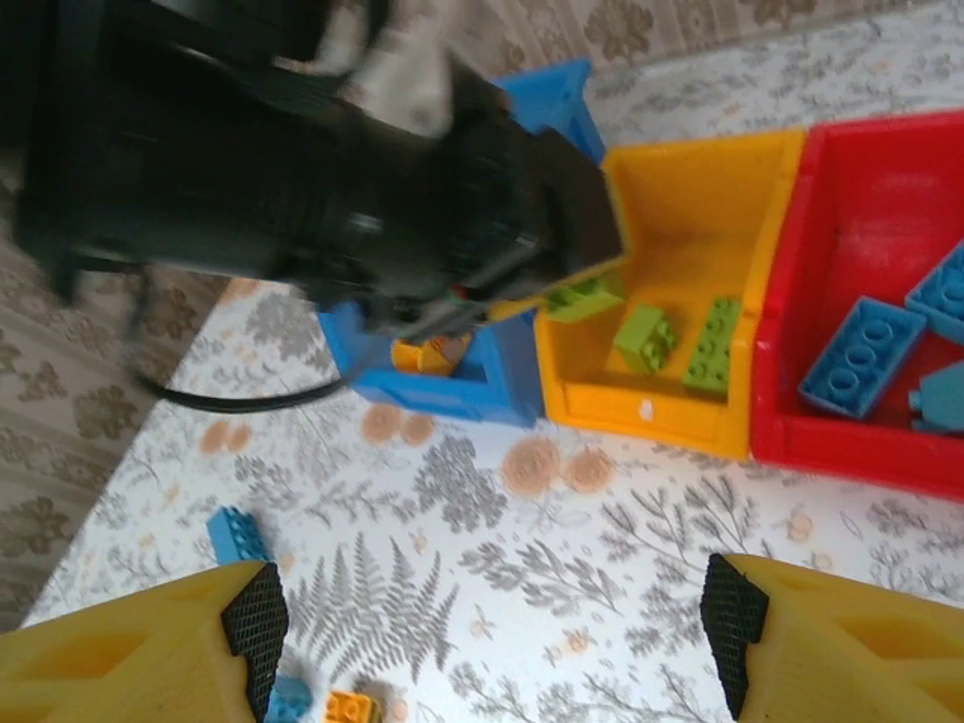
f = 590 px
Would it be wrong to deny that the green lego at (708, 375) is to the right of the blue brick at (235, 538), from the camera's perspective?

Yes.

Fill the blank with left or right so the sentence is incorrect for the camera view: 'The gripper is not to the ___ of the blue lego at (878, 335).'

Left.

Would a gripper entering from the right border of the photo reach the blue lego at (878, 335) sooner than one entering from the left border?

Yes.

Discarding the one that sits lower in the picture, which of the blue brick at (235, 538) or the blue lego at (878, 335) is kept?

The blue lego.

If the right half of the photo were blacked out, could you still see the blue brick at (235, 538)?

Yes.

